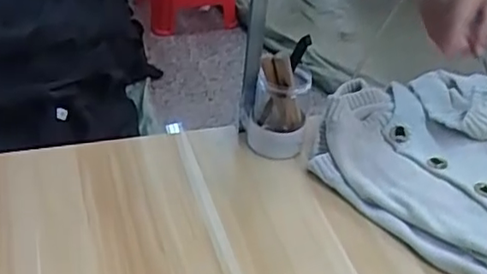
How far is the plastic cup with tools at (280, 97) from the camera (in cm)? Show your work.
Edge pixels: (306, 34), (289, 158)
True span: about 18.1 cm
Span in pixels = sqrt((306 - 289)^2 + (158 - 34)^2) = 125 px
Focal length: about 620 px
Depth = focal length * true span / span in pixels = 620 * 18.1 / 125 = 89.8 cm
